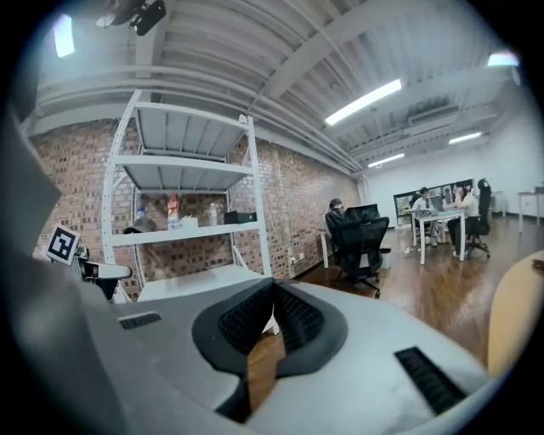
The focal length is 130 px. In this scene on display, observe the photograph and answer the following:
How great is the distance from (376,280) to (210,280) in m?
2.061

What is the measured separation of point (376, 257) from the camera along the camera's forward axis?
111.7 centimetres

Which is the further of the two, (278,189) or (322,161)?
(322,161)

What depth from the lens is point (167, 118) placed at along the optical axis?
669 millimetres

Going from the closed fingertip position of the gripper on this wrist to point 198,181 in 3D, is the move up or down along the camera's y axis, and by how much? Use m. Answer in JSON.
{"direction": "up", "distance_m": 0.355}

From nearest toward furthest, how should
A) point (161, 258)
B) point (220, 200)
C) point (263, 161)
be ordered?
1. point (161, 258)
2. point (220, 200)
3. point (263, 161)

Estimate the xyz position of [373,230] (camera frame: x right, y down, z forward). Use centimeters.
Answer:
(96.1, 13.7, 102.2)

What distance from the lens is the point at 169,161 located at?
0.583m

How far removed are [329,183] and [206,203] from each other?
315.9 centimetres

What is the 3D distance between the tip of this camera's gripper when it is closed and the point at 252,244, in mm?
1560

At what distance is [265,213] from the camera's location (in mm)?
1818

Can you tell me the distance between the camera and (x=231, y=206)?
1.454 m

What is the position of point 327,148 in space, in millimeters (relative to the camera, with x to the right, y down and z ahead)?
(1372, -1651, 2777)

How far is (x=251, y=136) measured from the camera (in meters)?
1.014

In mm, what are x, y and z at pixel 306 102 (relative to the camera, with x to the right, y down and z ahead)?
(648, -2095, 1872)

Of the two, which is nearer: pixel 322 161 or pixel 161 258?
pixel 161 258

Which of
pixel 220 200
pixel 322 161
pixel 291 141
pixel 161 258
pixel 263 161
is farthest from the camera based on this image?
pixel 322 161

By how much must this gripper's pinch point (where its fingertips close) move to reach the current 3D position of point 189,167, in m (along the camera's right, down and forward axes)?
(-0.483, -0.345, 0.571)

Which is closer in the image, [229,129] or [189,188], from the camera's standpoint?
[229,129]

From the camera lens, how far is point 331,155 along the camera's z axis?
10.815 ft

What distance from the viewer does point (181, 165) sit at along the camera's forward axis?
24.80 inches

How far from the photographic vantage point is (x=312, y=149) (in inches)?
118.54

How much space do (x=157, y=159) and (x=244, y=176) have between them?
641 millimetres

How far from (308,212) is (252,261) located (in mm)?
1485

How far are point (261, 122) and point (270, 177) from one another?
1084 millimetres

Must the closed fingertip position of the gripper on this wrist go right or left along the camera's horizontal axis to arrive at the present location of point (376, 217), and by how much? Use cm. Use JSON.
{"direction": "right", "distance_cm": 98.0}

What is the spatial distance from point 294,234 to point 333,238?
0.726m
